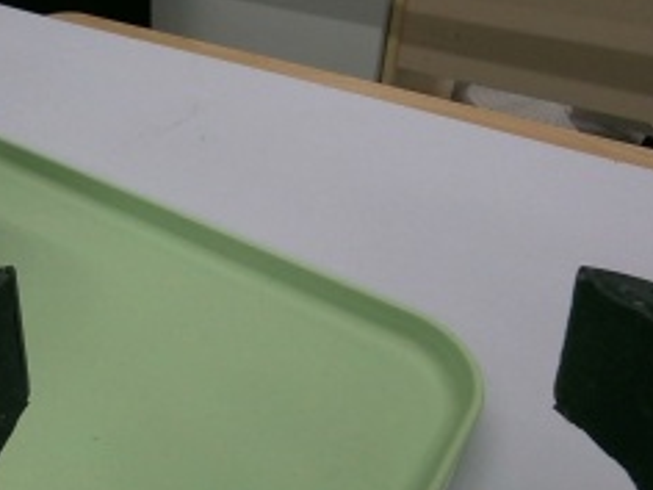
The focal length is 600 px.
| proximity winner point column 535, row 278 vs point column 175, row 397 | point column 175, row 397 |
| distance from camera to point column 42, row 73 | 0.430m |
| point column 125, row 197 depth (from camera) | 0.269m |
